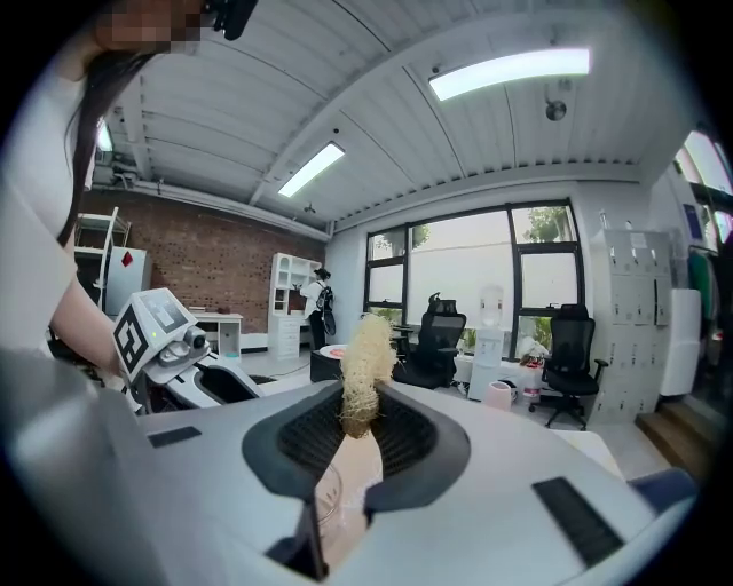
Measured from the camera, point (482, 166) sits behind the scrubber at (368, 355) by 5.0 ft.
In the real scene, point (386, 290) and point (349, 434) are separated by 10.2 ft, point to point.
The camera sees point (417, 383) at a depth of 4.0 ft.
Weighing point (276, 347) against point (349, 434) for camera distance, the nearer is point (349, 434).
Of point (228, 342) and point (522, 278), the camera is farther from point (228, 342).
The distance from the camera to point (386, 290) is 10.4 ft.
